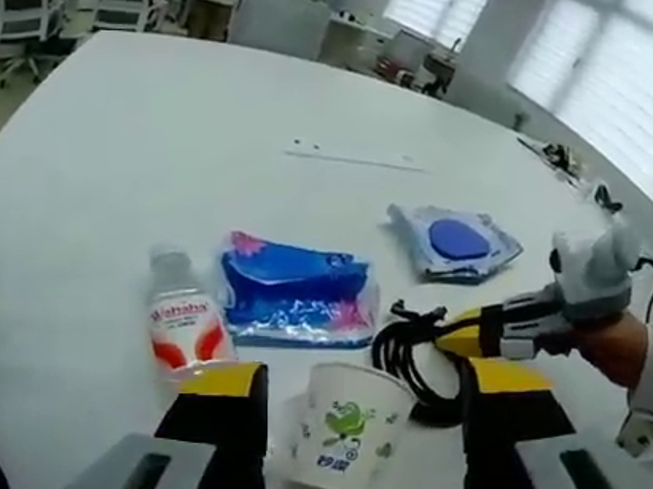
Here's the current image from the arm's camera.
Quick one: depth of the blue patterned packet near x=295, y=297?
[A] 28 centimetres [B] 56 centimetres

[A] 28 centimetres

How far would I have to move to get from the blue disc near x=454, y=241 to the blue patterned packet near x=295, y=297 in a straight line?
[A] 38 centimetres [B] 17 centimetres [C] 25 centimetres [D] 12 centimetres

[C] 25 centimetres

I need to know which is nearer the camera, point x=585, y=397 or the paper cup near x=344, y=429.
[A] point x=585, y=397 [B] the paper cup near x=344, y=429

[B] the paper cup near x=344, y=429

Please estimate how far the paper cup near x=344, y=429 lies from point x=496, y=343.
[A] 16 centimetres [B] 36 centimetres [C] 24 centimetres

[A] 16 centimetres

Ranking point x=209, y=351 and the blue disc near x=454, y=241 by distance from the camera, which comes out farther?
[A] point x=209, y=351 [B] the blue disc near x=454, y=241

[B] the blue disc near x=454, y=241

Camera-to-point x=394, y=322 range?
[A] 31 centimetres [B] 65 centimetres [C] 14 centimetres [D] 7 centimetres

[A] 31 centimetres

